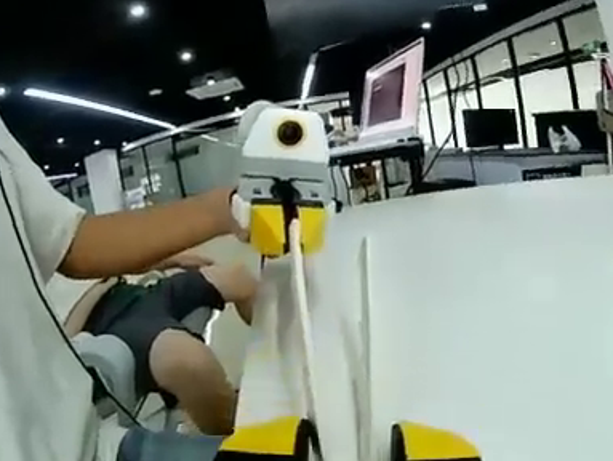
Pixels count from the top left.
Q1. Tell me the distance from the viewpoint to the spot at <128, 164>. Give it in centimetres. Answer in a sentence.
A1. The range from the camera to the spot at <128, 164> is 562.1 cm.

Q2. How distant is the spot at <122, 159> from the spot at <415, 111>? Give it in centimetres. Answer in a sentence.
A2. The real-world distance between the spot at <415, 111> and the spot at <122, 159> is approximately 624.4 cm.

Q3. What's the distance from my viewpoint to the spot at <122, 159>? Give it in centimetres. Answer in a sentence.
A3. Measured from the camera, the spot at <122, 159> is 558.2 cm away.

